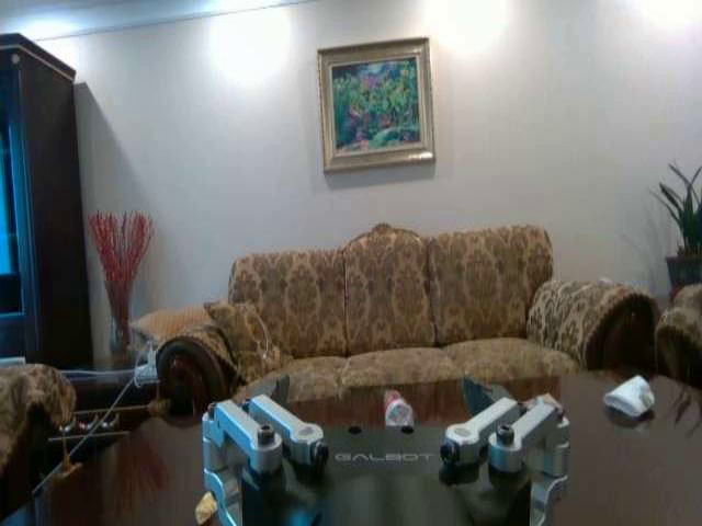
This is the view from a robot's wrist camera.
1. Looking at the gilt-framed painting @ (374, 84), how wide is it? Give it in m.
Somewhere near 0.781m.
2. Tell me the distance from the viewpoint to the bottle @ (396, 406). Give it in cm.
About 86.5cm.
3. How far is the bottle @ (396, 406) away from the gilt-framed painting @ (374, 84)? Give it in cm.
Just about 207.1cm.
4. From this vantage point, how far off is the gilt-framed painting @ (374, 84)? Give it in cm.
The gilt-framed painting @ (374, 84) sits about 252.8cm away.
